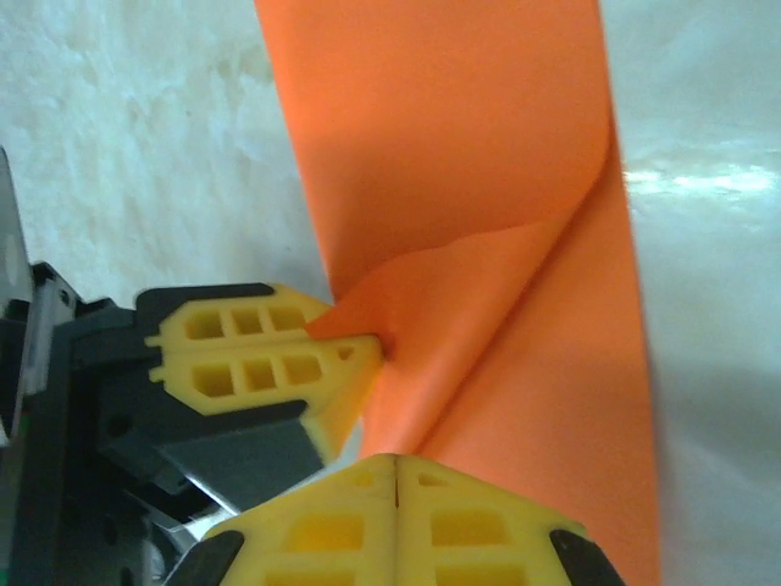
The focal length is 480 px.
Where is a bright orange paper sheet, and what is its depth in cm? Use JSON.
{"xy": [452, 122], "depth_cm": 12.3}
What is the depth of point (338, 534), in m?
0.072
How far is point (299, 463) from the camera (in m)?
0.136
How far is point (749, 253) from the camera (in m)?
0.088
